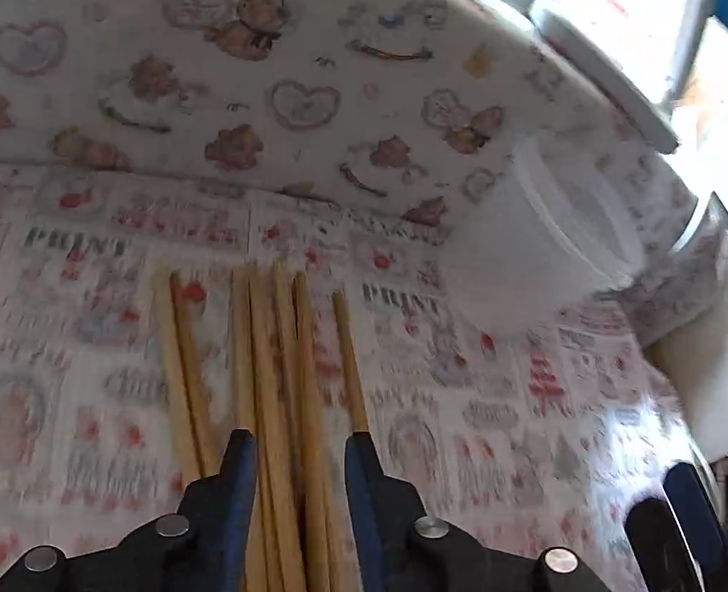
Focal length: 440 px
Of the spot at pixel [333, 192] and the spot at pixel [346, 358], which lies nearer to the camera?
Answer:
spot at pixel [346, 358]
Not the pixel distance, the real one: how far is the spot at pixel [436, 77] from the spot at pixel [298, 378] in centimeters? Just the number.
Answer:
15.9
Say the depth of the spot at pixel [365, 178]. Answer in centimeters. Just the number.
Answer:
25.1
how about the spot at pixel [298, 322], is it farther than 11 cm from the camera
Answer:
yes
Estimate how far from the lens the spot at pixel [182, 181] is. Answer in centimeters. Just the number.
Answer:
21.7
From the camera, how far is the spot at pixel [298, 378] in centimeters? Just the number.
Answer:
18.9
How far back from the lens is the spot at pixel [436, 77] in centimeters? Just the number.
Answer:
19.5
